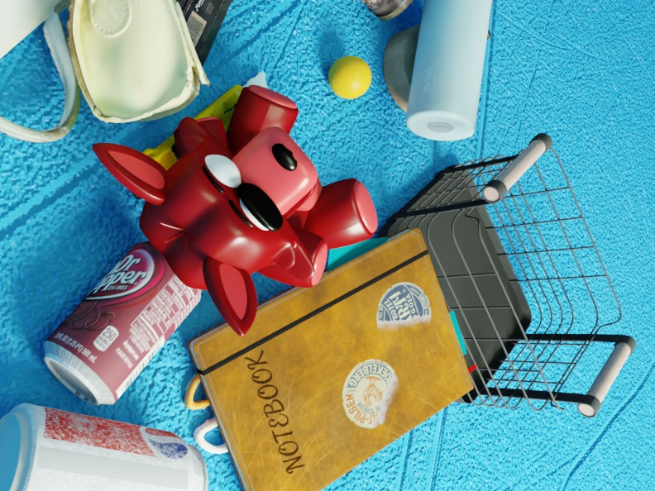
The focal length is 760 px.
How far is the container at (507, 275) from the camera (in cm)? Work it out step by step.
Endpoints: (476, 162), (587, 417)
Real span: about 27.1 cm
Span in pixels = sqrt((587 - 476)^2 + (417 - 162)^2) = 278 px
Distance from the camera = focal length * real span / span in pixels = 760 * 27.1 / 278 = 74.1 cm
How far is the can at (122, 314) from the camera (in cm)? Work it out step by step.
Endpoints: (172, 271), (65, 387)
Real span: about 11.1 cm
Span in pixels = sqrt((172 - 65)^2 + (387 - 271)^2) = 158 px
Distance from the camera = focal length * real span / span in pixels = 760 * 11.1 / 158 = 53.4 cm
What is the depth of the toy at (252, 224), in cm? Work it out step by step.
Endpoints: (98, 143), (247, 332)
Real span: about 17.4 cm
Span in pixels = sqrt((247 - 98)^2 + (332 - 143)^2) = 241 px
Distance from the camera = focal length * real span / span in pixels = 760 * 17.4 / 241 = 54.9 cm
